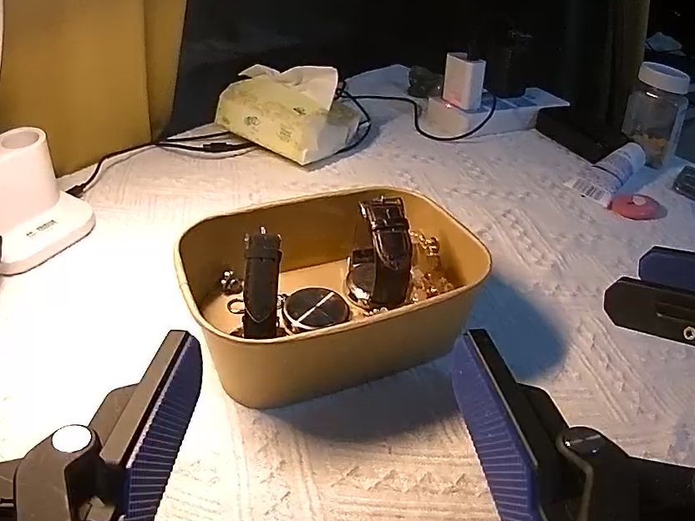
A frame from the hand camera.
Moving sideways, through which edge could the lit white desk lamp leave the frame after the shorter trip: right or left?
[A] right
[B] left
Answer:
B
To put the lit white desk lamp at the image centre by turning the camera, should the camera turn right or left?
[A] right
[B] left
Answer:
B
